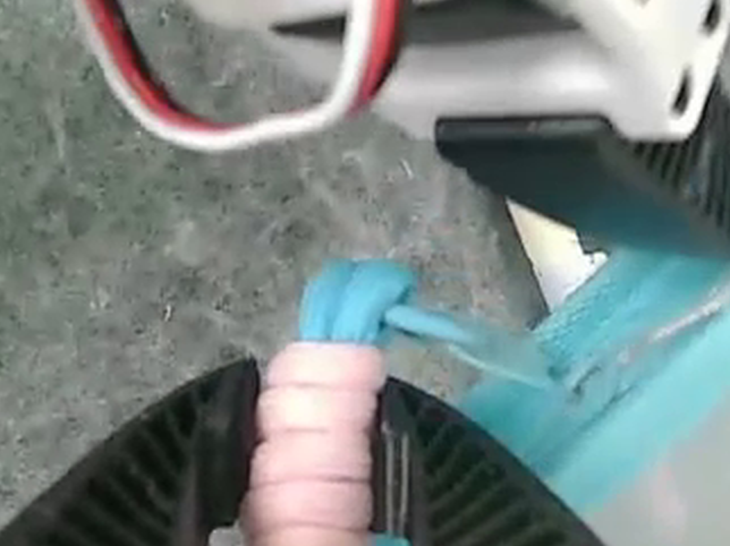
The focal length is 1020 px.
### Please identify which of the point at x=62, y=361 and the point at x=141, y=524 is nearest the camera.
It's the point at x=141, y=524.

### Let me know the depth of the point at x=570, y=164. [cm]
The point at x=570, y=164 sits about 11.1 centimeters away.

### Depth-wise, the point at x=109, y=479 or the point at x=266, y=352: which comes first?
That would be the point at x=109, y=479.

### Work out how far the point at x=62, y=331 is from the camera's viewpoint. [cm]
22.1 centimeters.

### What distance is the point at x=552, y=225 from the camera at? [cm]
The depth is 23.6 centimeters.

